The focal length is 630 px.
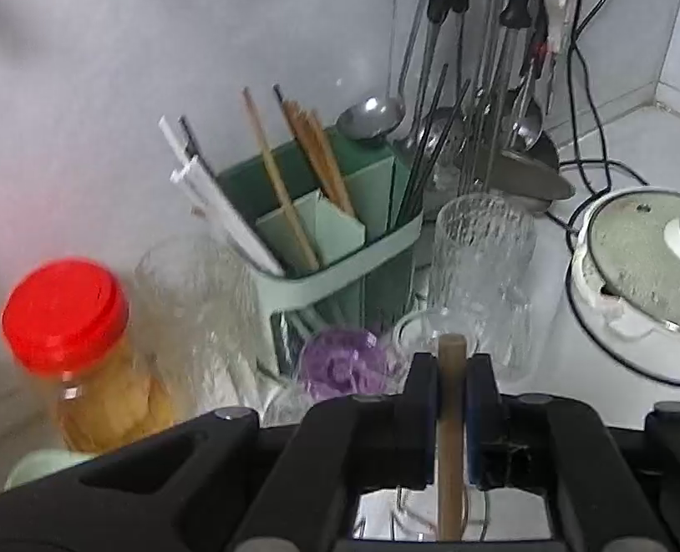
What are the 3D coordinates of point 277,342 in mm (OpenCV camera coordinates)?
(-48, 51, 480)

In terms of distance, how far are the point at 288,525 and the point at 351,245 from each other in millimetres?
400

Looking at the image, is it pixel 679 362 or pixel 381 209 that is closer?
pixel 679 362

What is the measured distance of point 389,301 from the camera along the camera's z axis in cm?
53.4

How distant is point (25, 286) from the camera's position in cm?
39.8

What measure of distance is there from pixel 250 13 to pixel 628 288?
12.75 inches

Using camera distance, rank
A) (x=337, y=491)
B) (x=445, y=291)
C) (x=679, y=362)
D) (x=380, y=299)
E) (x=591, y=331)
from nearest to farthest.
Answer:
(x=337, y=491) < (x=679, y=362) < (x=591, y=331) < (x=445, y=291) < (x=380, y=299)

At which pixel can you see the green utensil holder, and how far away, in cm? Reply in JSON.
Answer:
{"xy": [329, 234], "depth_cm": 47.7}

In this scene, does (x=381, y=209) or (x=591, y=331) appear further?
(x=381, y=209)

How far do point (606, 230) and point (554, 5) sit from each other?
176 mm

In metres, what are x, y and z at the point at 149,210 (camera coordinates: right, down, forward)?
(-0.148, -0.048, 0.467)

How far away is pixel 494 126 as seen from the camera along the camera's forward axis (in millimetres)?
549

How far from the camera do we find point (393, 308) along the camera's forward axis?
0.55 meters

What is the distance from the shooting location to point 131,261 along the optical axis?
480 mm

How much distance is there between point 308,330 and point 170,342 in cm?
11.1

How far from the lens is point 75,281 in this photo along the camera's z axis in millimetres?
401

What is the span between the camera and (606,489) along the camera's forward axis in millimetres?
72

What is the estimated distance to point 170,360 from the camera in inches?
17.59
